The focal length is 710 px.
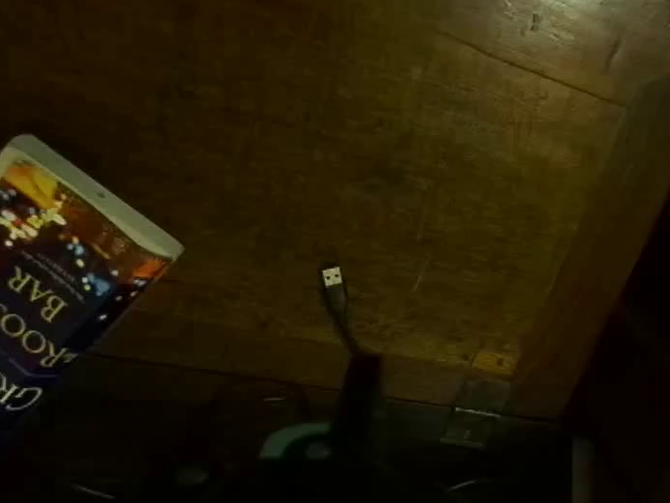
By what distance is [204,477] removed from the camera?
4.29 inches

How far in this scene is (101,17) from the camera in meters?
0.416

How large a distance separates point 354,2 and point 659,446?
89.0 cm

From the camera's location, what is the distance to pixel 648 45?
17.73 inches

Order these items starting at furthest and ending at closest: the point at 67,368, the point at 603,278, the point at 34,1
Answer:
the point at 603,278
the point at 67,368
the point at 34,1

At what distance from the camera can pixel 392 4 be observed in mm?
426

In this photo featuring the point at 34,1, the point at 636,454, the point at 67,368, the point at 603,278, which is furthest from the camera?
the point at 636,454

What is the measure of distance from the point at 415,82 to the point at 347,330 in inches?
7.04

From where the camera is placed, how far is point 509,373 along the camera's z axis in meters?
0.545

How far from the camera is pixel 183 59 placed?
0.428m

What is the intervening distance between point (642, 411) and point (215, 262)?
865mm

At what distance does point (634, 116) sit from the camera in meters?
0.469

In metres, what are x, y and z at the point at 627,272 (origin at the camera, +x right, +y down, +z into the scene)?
(0.224, 0.016, 0.518)

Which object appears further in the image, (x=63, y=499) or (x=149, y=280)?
(x=63, y=499)

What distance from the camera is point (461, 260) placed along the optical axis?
0.499m

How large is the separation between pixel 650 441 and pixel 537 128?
78.5 cm

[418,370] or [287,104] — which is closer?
[287,104]

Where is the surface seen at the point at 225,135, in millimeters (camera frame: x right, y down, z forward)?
(-64, -69, 447)

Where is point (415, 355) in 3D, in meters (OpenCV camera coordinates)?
(0.060, 0.079, 0.528)

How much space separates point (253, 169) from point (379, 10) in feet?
0.404

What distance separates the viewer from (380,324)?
513 mm

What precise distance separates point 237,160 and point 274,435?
215mm

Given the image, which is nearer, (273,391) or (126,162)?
(126,162)
